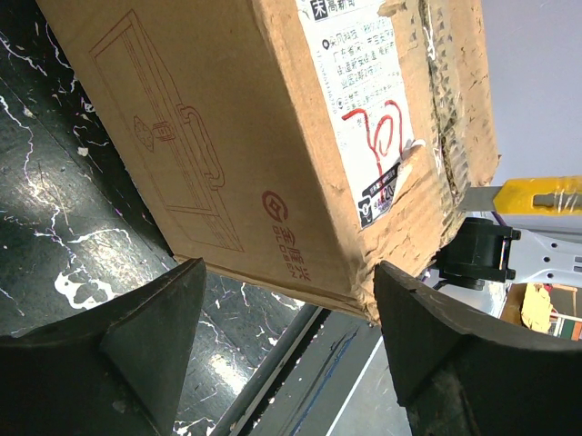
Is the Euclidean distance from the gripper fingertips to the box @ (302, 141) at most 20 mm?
No
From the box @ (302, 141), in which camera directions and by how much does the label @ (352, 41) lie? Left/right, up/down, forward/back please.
Right 19 mm, up 39 mm and forward 9 mm
